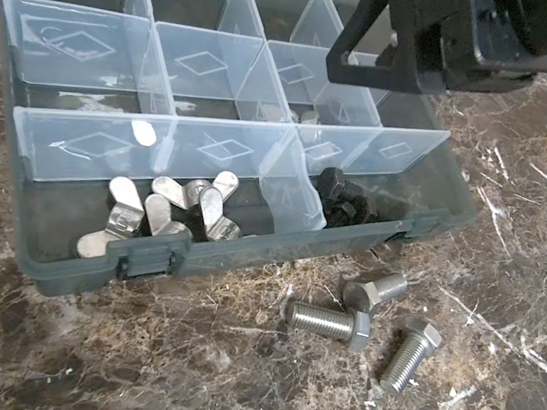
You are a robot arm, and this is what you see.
Pixel column 207, row 21 sits 32.4 cm from the camera.
Along the camera's viewing axis, pixel column 342, row 350 is 25.7 cm out.
Of the two, pixel column 480, row 195 and pixel column 199, row 311, the farther is pixel column 480, row 195.
The real-world distance between pixel column 190, row 11 and pixel column 480, row 195 is approximately 30.9 cm.
Between pixel column 342, row 350 and pixel column 199, row 311, the distance is 9.9 cm.
